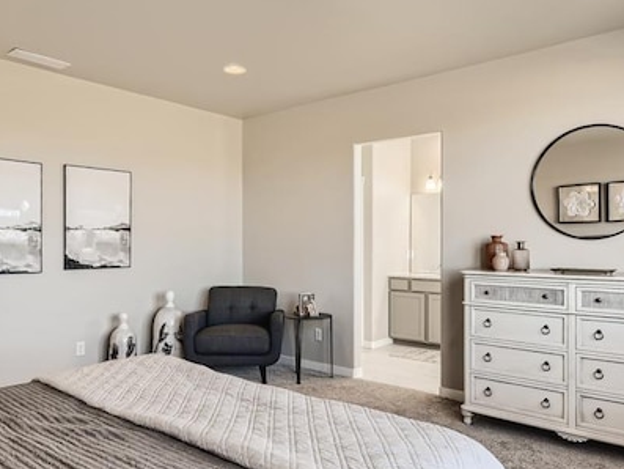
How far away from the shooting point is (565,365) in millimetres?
3188

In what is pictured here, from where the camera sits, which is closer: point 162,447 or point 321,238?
point 162,447

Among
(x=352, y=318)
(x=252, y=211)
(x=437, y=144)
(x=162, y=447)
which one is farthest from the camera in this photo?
(x=437, y=144)

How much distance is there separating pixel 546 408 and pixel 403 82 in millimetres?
2837

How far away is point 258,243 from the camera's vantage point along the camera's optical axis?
225 inches

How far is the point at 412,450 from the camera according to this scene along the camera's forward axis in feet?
4.99

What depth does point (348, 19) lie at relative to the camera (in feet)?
10.9

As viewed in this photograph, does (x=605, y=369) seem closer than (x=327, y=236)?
Yes

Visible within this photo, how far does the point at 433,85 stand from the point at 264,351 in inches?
105

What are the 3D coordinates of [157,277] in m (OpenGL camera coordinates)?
(-1.49, -0.42, -5.08)

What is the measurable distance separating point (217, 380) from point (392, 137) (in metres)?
2.96

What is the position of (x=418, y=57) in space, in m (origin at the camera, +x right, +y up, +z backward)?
(0.80, 1.32, -3.97)

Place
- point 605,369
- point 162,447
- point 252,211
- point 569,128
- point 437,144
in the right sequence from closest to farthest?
1. point 162,447
2. point 605,369
3. point 569,128
4. point 252,211
5. point 437,144

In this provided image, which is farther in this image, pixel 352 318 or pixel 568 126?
pixel 352 318

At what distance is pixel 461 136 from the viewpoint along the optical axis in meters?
4.19

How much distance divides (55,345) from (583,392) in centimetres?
397

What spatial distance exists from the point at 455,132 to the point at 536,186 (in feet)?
2.64

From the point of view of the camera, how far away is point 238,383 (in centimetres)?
231

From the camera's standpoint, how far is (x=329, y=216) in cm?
510

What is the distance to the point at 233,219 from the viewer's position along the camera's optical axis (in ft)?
19.1

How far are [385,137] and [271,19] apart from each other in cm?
169

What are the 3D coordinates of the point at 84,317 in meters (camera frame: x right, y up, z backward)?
(-1.96, -0.72, -4.53)

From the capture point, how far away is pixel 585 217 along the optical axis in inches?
141
